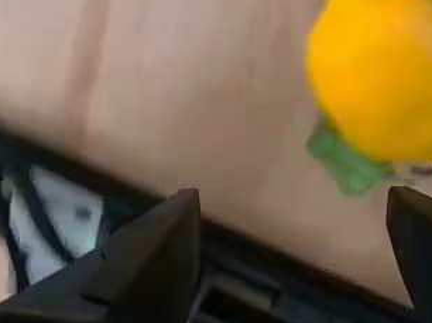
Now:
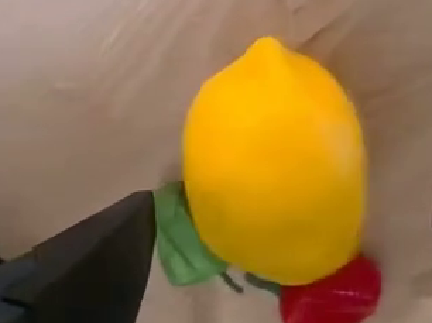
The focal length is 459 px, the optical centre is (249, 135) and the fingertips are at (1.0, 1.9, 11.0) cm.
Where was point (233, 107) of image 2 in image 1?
[336, 45]
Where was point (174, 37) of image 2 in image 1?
[276, 14]
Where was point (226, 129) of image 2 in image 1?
[338, 63]
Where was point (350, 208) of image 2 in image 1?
out of view
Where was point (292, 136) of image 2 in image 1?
[384, 41]
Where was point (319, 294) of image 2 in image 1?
out of view
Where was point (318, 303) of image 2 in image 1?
out of view
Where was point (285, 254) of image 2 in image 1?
[423, 134]
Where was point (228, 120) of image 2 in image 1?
[336, 56]
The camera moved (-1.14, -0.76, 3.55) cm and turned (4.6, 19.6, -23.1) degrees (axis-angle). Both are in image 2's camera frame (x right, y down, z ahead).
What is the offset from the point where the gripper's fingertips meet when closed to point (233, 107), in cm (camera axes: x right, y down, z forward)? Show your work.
Match in image 1: (336, 45)
Lens distortion: small
With the camera's turn undone = (336, 45) rotated by (-4.6, -19.6, 23.1) degrees = (202, 92)
Shift in x = 202 - 233 = -31 px
Pixels from centre = 202 - 249 = -47 px
Depth = (focal length * move right - pixels from centre * move ahead) / shift = (459 * (-1.14) - (-47) * 3.55) / (-31) = (-523.26 - (-166.85)) / (-31) = -356.41 / (-31) = 11.5 cm
Right of the camera = (x - centre x) * depth / focal length = (233 - 249) * 11.5 / 459 = -0.4 cm
Down from the camera = (y - centre y) * depth / focal length = (107 - 135) * 11.5 / 459 = -0.7 cm
Offset = (right, down, depth) - fingertips = (-0.4, -0.7, 11.5) - (1.0, 1.9, 11.0) = (-1.4, -2.6, 0.5) cm
Would the fingertips close on that exact spot? no
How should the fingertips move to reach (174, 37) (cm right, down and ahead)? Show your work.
Match in image 1: (276, 14)
Lens distortion: small
With the camera's turn undone = (276, 14) rotated by (-4.6, -19.6, 23.1) degrees = (160, 39)
Shift in x = 160 - 174 = -14 px
Pixels from centre = 160 - 249 = -89 px
Depth = (focal length * move right - pixels from centre * move ahead) / shift = (459 * (-1.14) - (-89) * 3.55) / (-14) = (-523.26 - (-315.95)) / (-14) = -207.31 / (-14) = 14.8 cm
Right of the camera = (x - centre x) * depth / focal length = (174 - 249) * 14.8 / 459 = -2.4 cm
Down from the camera = (y - centre y) * depth / focal length = (37 - 135) * 14.8 / 459 = -3.2 cm
Offset = (right, down, depth) - fingertips = (-2.4, -3.2, 14.8) - (1.0, 1.9, 11.0) = (-3.4, -5.1, 3.8) cm
Would the fingertips close on that exact spot? no
